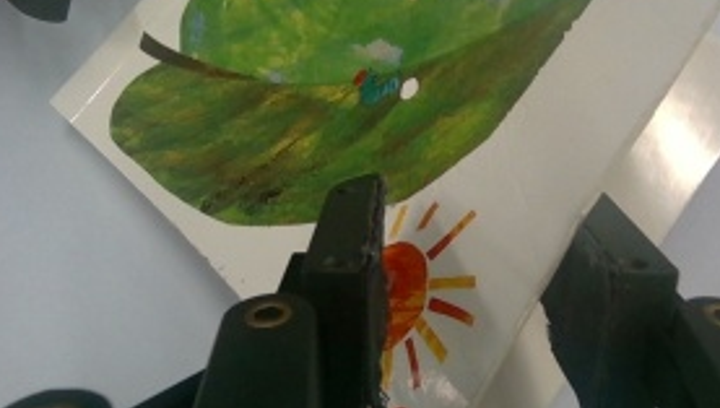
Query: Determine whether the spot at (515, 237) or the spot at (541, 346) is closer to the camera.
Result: the spot at (515, 237)
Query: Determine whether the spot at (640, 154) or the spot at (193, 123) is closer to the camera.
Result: the spot at (640, 154)
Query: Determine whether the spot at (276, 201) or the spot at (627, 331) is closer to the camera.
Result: the spot at (627, 331)
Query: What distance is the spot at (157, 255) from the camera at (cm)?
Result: 17.9 centimetres
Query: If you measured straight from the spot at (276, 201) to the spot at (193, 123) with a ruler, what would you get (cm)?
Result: 4.6 centimetres
